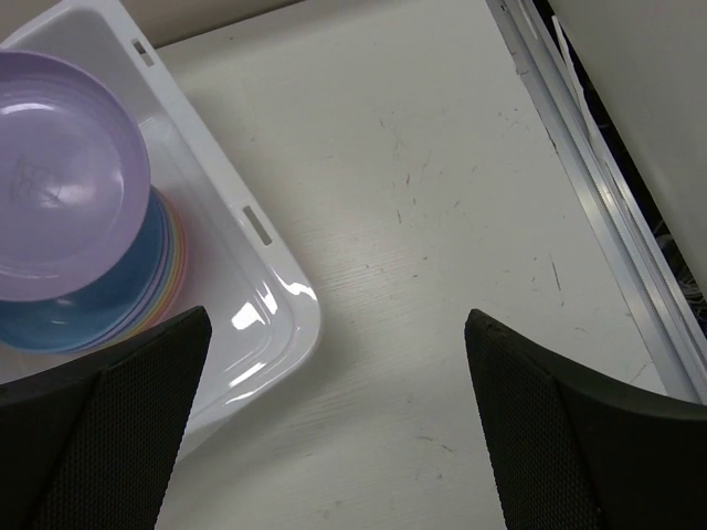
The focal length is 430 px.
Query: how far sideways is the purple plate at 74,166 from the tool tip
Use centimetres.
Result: Left: 23.2 cm.
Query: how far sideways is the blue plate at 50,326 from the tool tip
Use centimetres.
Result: Left: 28.4 cm.
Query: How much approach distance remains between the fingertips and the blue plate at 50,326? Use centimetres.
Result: 13.3 cm.
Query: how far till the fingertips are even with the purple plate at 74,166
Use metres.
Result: 0.215 m.
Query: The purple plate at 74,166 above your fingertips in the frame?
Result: Yes.
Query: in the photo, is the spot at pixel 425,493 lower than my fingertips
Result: Yes.
